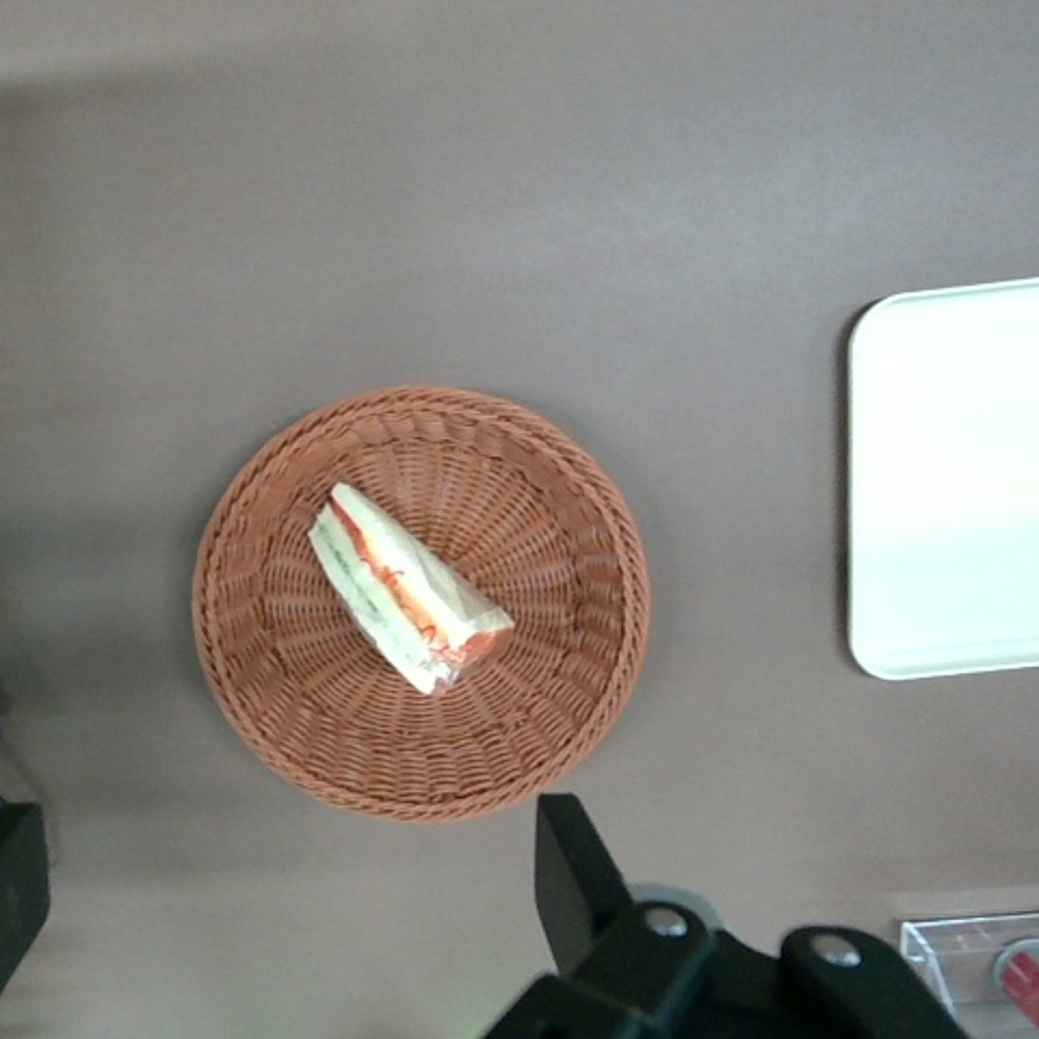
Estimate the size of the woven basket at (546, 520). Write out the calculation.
Physical span ≈ 29.5 cm
Edges: (191, 603), (648, 603)
Span in the image = 648 - 191 = 457 px
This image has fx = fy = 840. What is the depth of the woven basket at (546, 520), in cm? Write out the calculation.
Distance = focal length × physical span / span in the image = 840 × 29.5 / 457 = 54.2 cm
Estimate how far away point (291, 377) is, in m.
0.567
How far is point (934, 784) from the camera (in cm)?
61.5
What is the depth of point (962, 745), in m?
0.608
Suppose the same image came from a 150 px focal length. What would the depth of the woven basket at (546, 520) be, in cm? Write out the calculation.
Distance = focal length × physical span / span in the image = 150 × 29.5 / 457 = 9.7 cm
